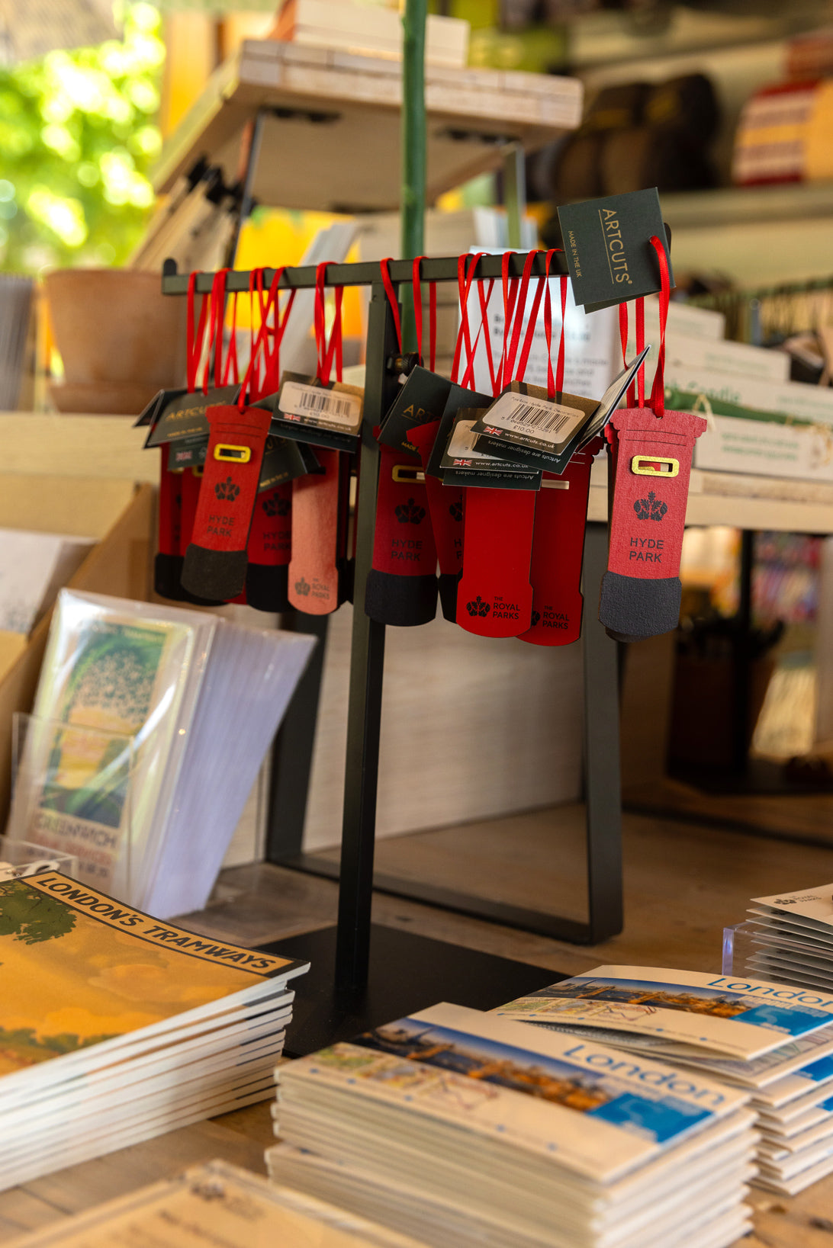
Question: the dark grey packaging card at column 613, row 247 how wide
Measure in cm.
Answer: 5.7 cm

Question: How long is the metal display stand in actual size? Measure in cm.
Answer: 42.0 cm

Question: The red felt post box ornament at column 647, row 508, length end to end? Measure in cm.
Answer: 20.5 cm

